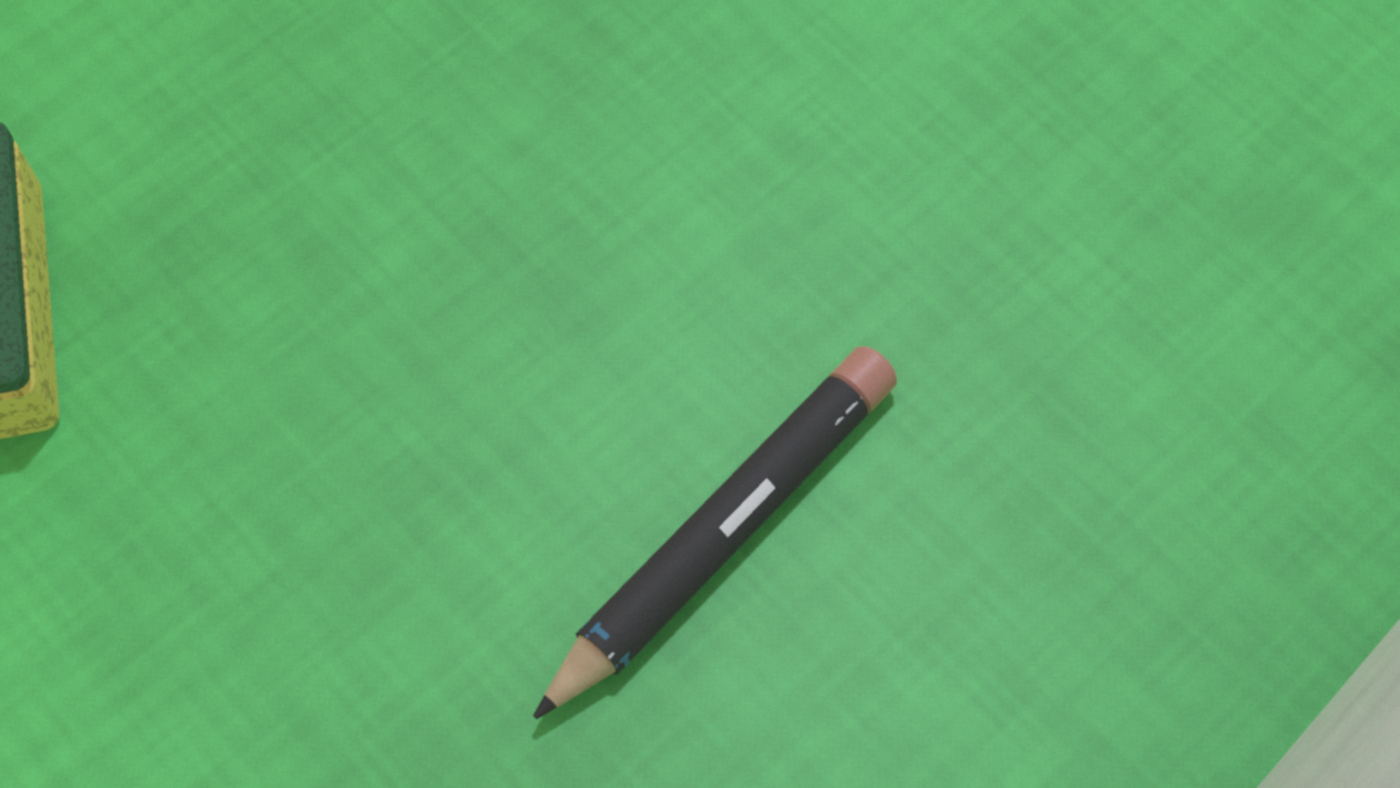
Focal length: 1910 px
- If I'm looking through this camera, how far away is the marker seen at (721,525) in millimetres? No need to be exact. Tell me briefly.
- About 398 millimetres from the camera.
- Tell me the distance between the surface at (1216,183) and the marker seen at (721,525). (Unit: millimetres) No need to be exact. Tell me briefly.
- The distance is about 149 millimetres.
- How far apart are the surface at (1288,403) and the surface at (1174,637) in real space, point to point in millimetres? No need to be exact. Tell me briefly.
- It's about 63 millimetres.
- Can you tell how far the surface at (367,750) is from the camera in millimetres? No need to be exact. Tell me briefly.
- Roughly 390 millimetres from the viewpoint.
- If I'm looking through this camera, how far away is the surface at (1174,637) in millimetres? No need to be exact. Tell me briefly.
- 400 millimetres.
- Depth estimate for the surface at (1288,403), please. (Unit: millimetres) No need to be exact. Tell me briefly.
- About 423 millimetres.
- please estimate depth for the surface at (5,373)
(Unit: millimetres) No need to be exact. Tell me briefly.
- 398 millimetres from the camera.
